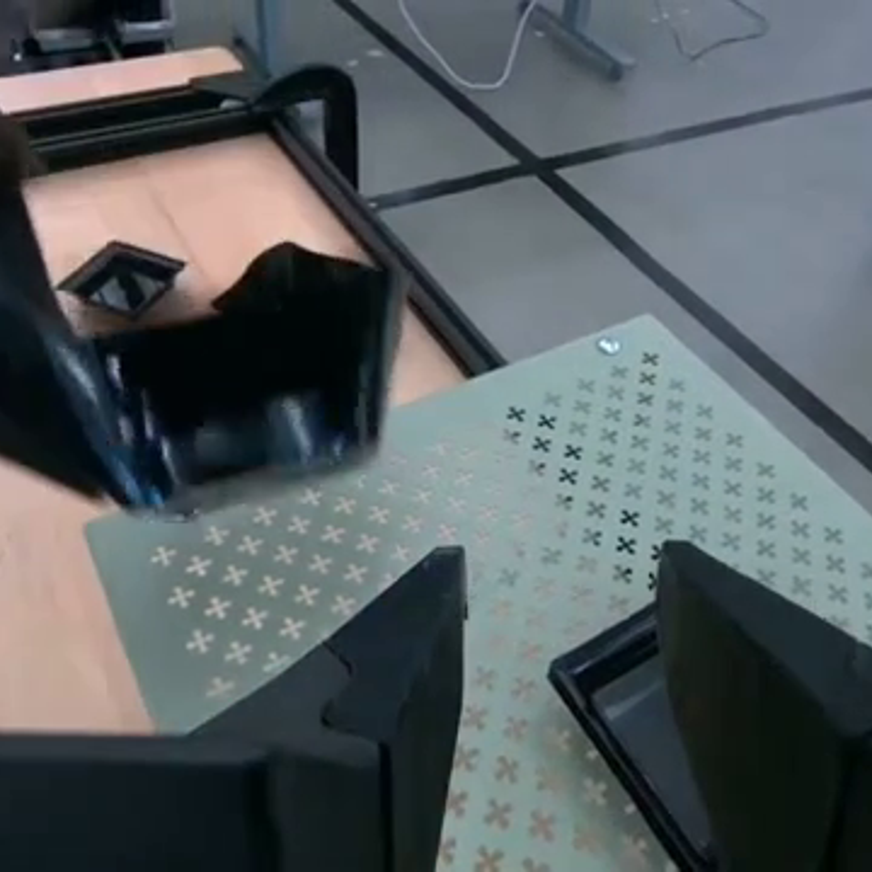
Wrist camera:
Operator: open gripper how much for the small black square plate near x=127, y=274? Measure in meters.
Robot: about 0.058 meters
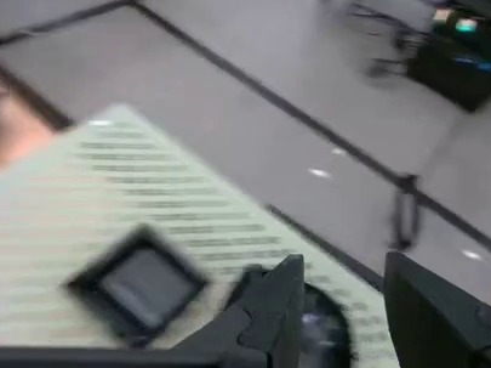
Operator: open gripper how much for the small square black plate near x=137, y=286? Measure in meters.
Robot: about 0.060 meters
